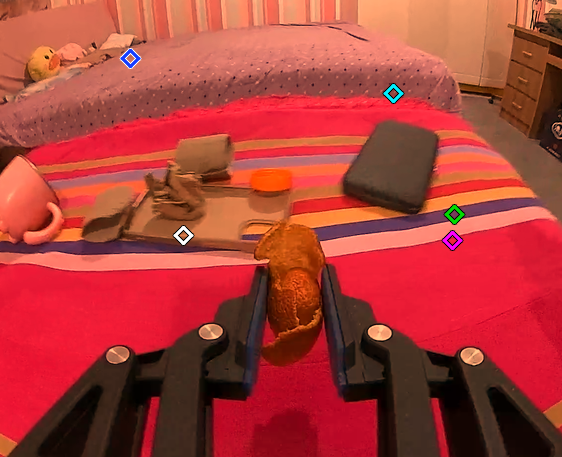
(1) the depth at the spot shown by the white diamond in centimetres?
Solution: 24.9 cm
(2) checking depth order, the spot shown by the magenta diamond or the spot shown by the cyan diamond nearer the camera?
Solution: the spot shown by the magenta diamond
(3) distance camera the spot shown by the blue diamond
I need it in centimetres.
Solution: 139.9 cm
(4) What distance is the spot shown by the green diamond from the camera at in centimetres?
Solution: 24.5 cm
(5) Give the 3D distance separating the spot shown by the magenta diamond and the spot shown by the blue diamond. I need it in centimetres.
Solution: 182.9 cm
